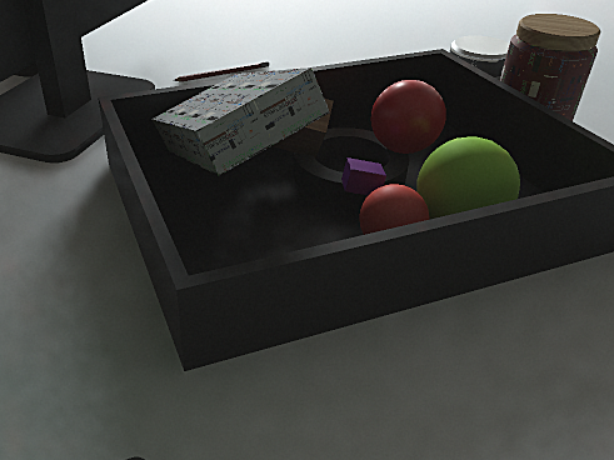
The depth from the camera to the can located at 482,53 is 83.1 cm.
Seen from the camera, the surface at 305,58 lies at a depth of 88.8 cm.
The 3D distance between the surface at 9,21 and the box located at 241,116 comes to 33.6 cm.
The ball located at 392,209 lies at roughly 48.4 cm from the camera.
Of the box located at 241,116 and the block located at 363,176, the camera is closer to the box.
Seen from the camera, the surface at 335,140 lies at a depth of 63.6 cm.
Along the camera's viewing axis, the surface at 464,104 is 69.1 cm out.
